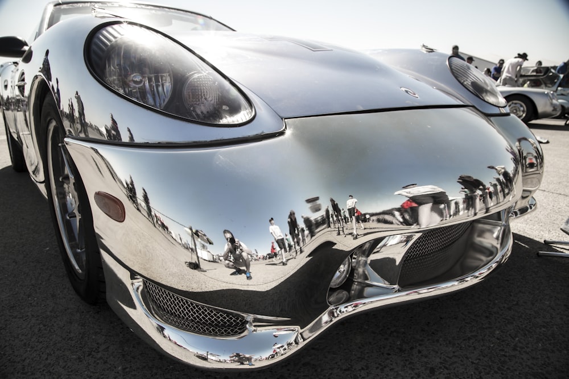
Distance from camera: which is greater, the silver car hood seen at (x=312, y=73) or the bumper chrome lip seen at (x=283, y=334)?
silver car hood
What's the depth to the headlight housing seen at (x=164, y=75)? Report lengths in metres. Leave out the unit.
1.565
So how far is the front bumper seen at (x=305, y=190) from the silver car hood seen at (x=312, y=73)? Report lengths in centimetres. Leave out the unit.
69.5
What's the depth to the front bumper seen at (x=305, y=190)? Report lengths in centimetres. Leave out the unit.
144.1
